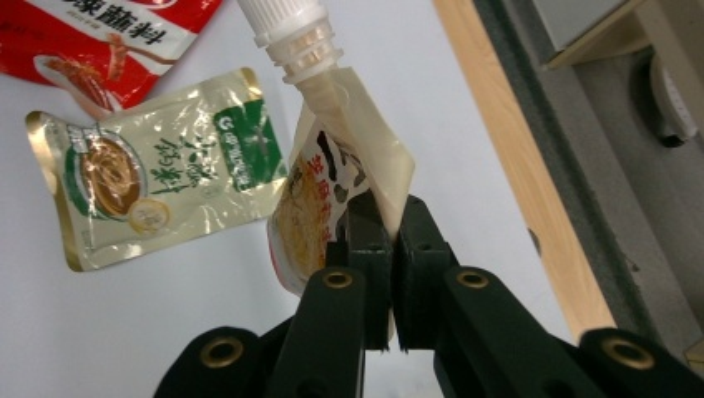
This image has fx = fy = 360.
(1) Measured side to side, is the packet seen at (166, 174) larger than 300 millimetres? Yes or no?
Solution: No
(2) What's the straight distance from the packet seen at (166, 174) over to the cream spout pouch seen at (351, 156)? [millimetres] No need to be exact. Spell it out.
Solution: Two hundred forty-nine millimetres
